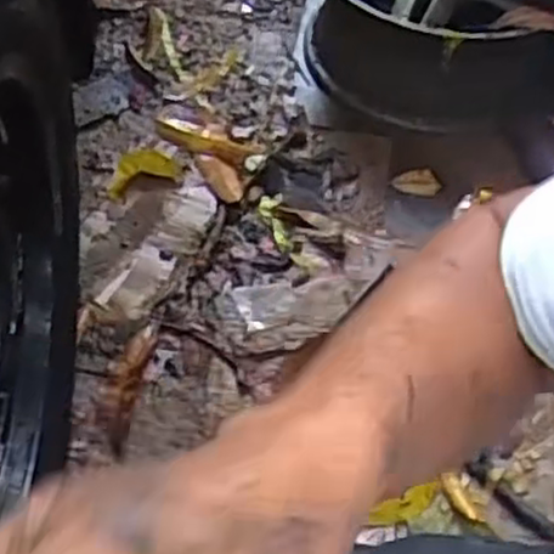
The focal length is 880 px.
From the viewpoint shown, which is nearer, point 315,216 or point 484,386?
point 484,386

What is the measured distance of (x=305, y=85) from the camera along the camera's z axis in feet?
4.681

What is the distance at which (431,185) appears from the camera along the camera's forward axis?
4.132 feet

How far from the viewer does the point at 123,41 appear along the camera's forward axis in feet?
4.892

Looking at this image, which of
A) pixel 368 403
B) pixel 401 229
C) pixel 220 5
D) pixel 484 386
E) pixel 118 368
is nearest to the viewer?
pixel 368 403

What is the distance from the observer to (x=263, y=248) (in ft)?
3.853

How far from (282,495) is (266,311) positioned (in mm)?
855

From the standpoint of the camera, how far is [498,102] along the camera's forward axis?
1283 mm

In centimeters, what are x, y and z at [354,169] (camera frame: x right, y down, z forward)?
(11.2, -15.5, 127.1)

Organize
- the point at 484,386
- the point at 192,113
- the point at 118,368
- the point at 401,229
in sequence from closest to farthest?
the point at 484,386 → the point at 118,368 → the point at 401,229 → the point at 192,113

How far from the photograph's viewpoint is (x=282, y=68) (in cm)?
145.8

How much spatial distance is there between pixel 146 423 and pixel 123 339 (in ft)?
0.405

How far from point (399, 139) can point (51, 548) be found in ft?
3.856

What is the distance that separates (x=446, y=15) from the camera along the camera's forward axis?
1.249 metres

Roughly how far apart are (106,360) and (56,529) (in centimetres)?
85.9

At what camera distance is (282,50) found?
5.004 feet

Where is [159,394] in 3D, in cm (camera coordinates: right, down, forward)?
(-13.6, 13.5, 104.1)

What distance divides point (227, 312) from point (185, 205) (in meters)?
0.206

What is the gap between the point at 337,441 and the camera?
0.273 metres

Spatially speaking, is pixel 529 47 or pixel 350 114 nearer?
pixel 529 47

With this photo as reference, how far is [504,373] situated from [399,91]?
0.961 metres

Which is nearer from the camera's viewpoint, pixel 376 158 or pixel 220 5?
pixel 376 158

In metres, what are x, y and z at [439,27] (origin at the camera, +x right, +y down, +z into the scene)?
(0.227, -0.349, 1.215)
